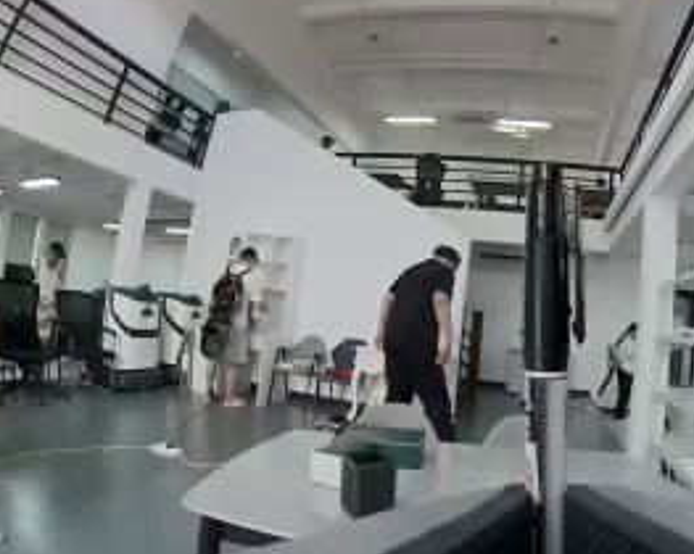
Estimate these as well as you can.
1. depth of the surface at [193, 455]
120.0 in
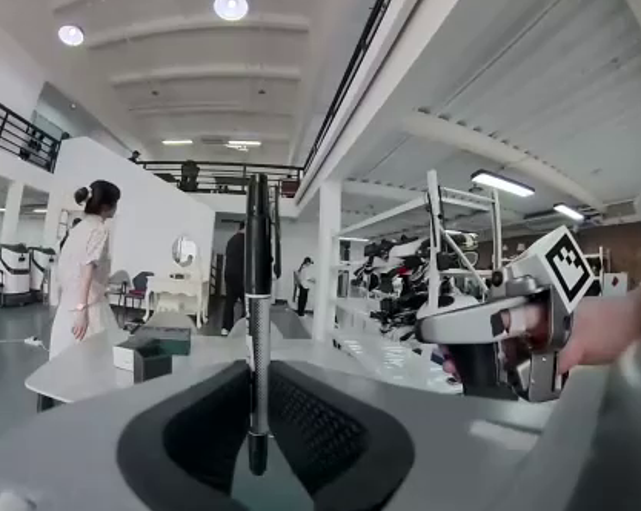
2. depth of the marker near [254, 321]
4.0 in
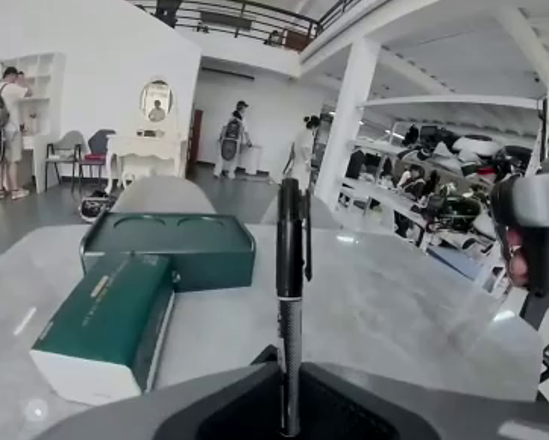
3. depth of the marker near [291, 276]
4.0 in
